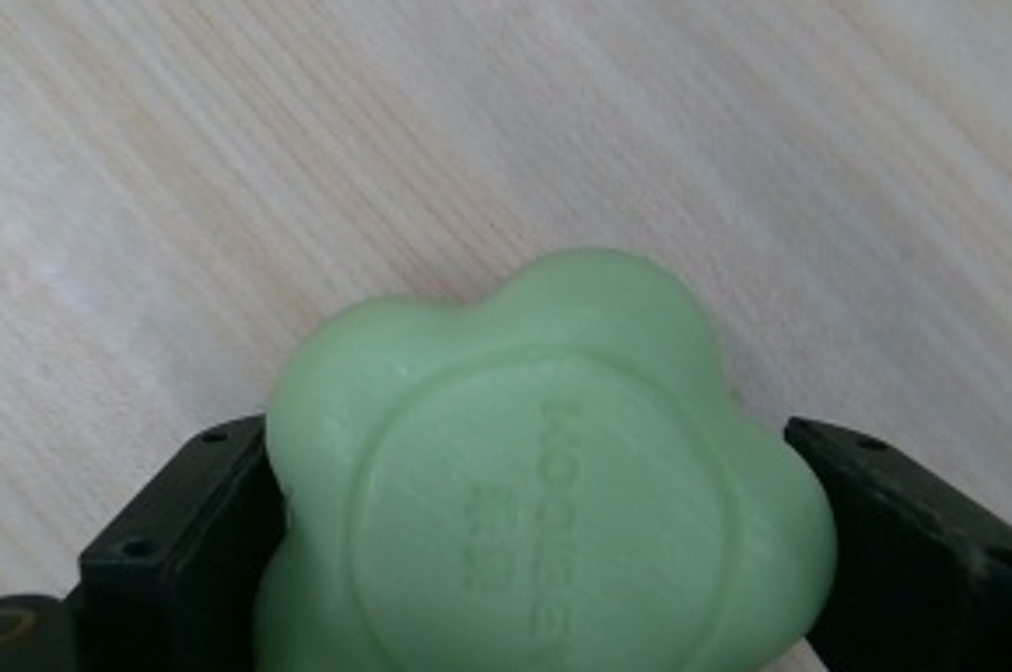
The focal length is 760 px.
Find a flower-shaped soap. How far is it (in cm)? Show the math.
Pixel: (551, 565)
Opposite edges: (288, 537), (831, 537)
Size in the image = 831 − 288 = 543 px
Physical size ≈ 5.4 cm
Depth = focal length × physical size / size in the image = 760 × 5.4 / 543 = 7.6 cm
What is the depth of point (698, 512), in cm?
7.1
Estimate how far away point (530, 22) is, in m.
0.112
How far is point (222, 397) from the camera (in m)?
0.113
